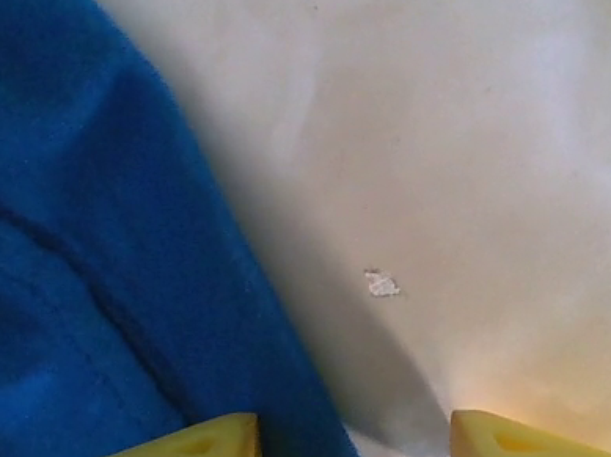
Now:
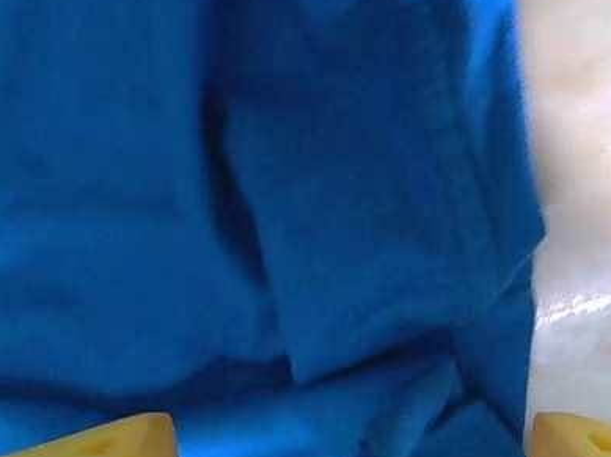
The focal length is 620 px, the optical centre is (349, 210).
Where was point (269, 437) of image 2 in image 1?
out of view
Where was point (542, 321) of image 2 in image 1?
out of view
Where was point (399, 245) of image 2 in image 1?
out of view
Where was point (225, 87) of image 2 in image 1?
out of view
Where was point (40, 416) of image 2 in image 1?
out of view
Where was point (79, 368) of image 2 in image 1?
out of view
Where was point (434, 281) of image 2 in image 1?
out of view
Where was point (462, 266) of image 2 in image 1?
out of view
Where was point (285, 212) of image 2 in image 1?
out of view
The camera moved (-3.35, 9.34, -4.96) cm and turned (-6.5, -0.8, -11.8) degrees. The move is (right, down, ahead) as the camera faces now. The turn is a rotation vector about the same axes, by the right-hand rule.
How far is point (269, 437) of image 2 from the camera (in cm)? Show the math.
Match in image 1: out of view, so can't triangulate
Depth by eye ≈ 18.7 cm
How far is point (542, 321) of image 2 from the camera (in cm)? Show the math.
Match in image 1: out of view, so can't triangulate
Depth by eye ≈ 17.0 cm
